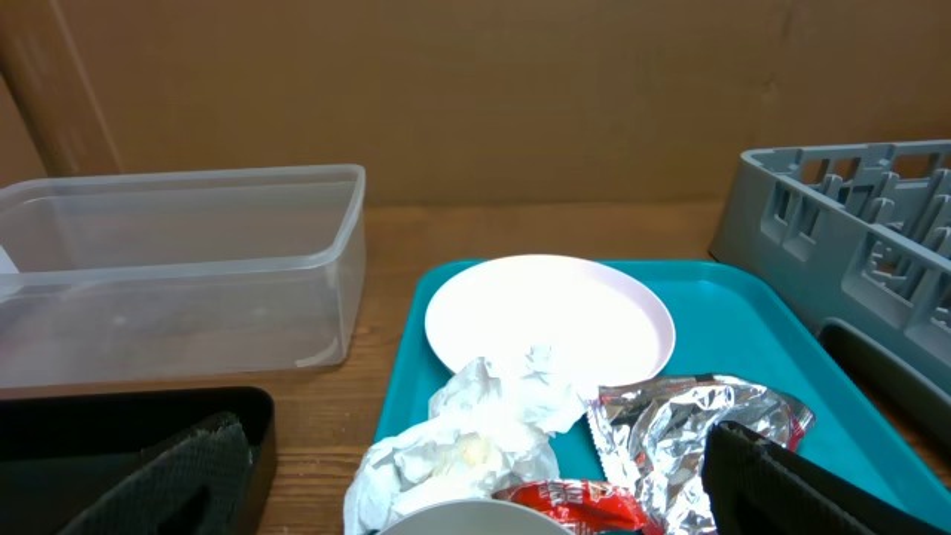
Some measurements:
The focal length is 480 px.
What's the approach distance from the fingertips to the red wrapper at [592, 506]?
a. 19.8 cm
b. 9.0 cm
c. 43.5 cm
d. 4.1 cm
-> b
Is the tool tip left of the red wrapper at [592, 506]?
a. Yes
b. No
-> a
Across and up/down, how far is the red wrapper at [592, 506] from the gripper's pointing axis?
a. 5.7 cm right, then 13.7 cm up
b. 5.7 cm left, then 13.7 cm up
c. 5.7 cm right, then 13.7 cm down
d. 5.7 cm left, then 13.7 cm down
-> c
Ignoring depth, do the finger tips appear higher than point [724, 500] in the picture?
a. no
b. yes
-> b
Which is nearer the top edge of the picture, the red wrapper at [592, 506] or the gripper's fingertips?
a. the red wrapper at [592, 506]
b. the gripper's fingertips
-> b
